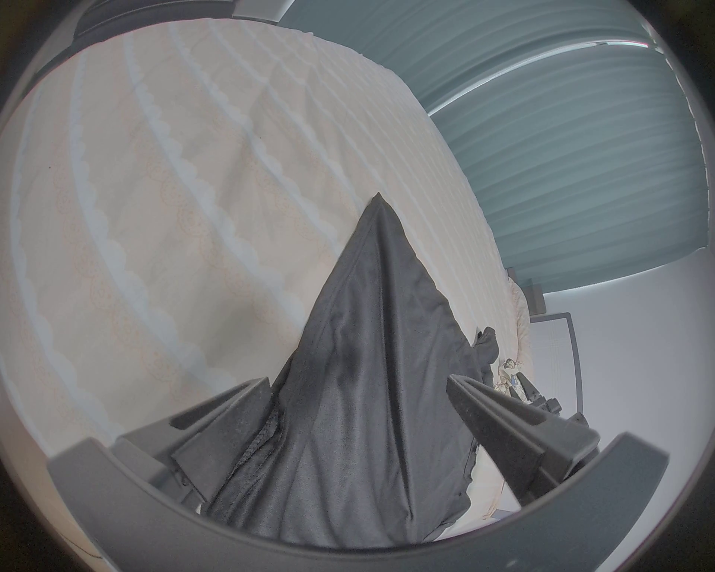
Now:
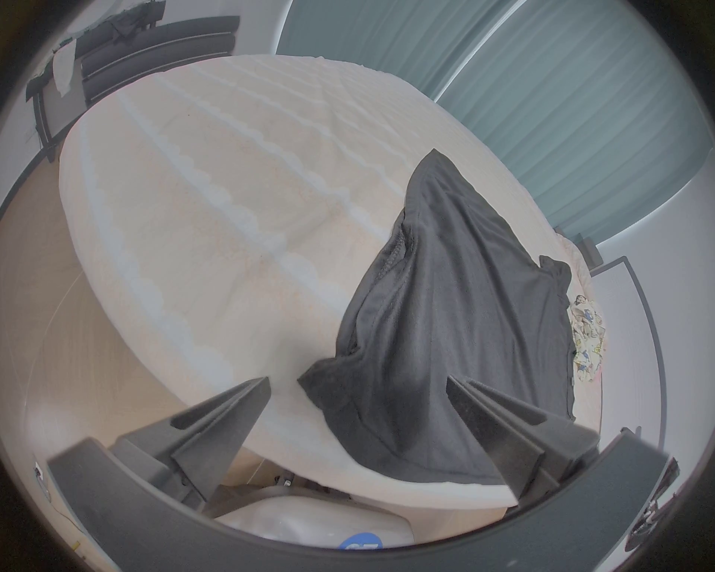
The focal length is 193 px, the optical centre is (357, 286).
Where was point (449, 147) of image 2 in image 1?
[419, 191]
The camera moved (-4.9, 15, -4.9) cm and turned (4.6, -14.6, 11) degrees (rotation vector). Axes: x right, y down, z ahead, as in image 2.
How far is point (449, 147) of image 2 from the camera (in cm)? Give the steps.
Match in image 1: (419, 191)
Lens distortion: too large to triangulate
Depth ~ 39.6 cm
